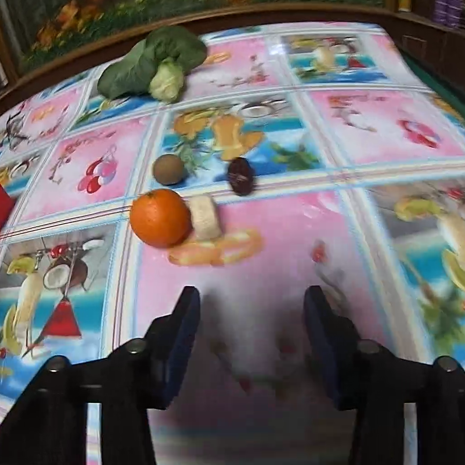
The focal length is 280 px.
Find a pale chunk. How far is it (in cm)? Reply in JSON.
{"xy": [206, 215], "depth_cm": 13.7}
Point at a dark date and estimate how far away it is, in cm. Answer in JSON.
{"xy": [240, 177], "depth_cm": 16.1}
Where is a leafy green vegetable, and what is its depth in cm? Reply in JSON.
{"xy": [149, 66], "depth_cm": 24.1}
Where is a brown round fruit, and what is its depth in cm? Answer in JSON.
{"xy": [170, 170], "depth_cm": 17.2}
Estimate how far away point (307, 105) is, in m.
0.236
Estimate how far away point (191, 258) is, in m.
0.145
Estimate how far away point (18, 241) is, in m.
0.167
